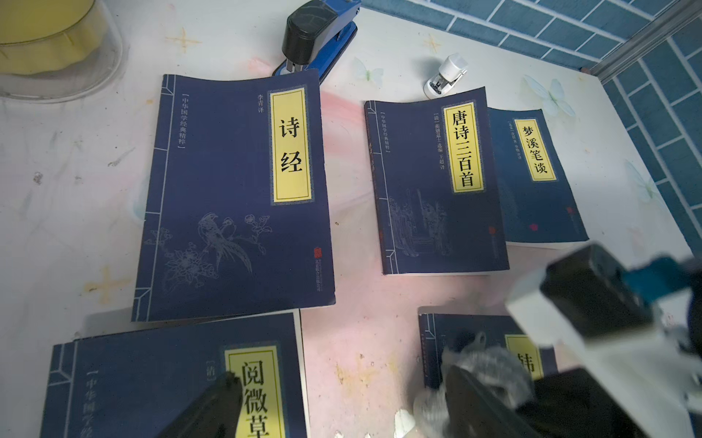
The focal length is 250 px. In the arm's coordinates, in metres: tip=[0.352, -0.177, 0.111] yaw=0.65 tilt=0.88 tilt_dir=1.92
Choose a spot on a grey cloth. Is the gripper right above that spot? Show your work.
Grey cloth: pixel (498, 370)
Going straight down, the gripper lands at: (299, 355)
Gap right in the image ≈ 0.127 m
Gap up in the image ≈ -0.010 m
Image right, in the arm's axes = (cos(yaw), sin(yaw)) = (cos(0.65), sin(0.65)) = (0.796, 0.605)
Image up, in the arm's axes = (-sin(yaw), cos(yaw)) = (-0.605, 0.796)
Move = gap right × image right + gap up × image up = 0.127 × (0.796, 0.605) + (-0.010) × (-0.605, 0.796) = (0.107, 0.069) m
New position = tip + move = (0.352, -0.177) + (0.107, 0.069) = (0.459, -0.108) m
Distance to move = √(0.107² + 0.069²) = 0.127 m
Lined up (within 0.02 m)? 0.127 ≥ 0.02, so no
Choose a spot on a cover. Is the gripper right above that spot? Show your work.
Cover: pixel (237, 241)
Going straight down, the gripper lands at: (299, 355)
Gap right in the image ≈ -0.051 m
Gap up in the image ≈ 0.073 m
Image right, in the arm's axes = (cos(yaw), sin(yaw)) = (cos(0.65), sin(0.65)) = (0.796, 0.605)
Image up, in the arm's axes = (-sin(yaw), cos(yaw)) = (-0.605, 0.796)
Move = gap right × image right + gap up × image up = -0.051 × (0.796, 0.605) + 0.073 × (-0.605, 0.796) = (-0.085, 0.027) m
New position = tip + move = (0.352, -0.177) + (-0.085, 0.027) = (0.267, -0.150) m
Distance to move = √((-0.085)² + 0.027²) = 0.089 m
Lined up (within 0.02 m)? 0.089 ≥ 0.02, so no
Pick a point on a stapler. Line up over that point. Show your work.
Stapler: pixel (320, 29)
Going straight down, the gripper lands at: (299, 355)
Gap right in the image ≈ -0.008 m, ignoring height (the point only appears right of the landing spot because of the viewpoint)
Gap up in the image ≈ 0.234 m
Image right, in the arm's axes = (cos(yaw), sin(yaw)) = (cos(0.65), sin(0.65)) = (0.796, 0.605)
Image up, in the arm's axes = (-sin(yaw), cos(yaw)) = (-0.605, 0.796)
Move = gap right × image right + gap up × image up = -0.008 × (0.796, 0.605) + 0.234 × (-0.605, 0.796) = (-0.148, 0.181) m
New position = tip + move = (0.352, -0.177) + (-0.148, 0.181) = (0.204, 0.004) m
Distance to move = √((-0.148)² + 0.181²) = 0.234 m
Already lined up (within 0.02 m)? 0.234 ≥ 0.02, so no
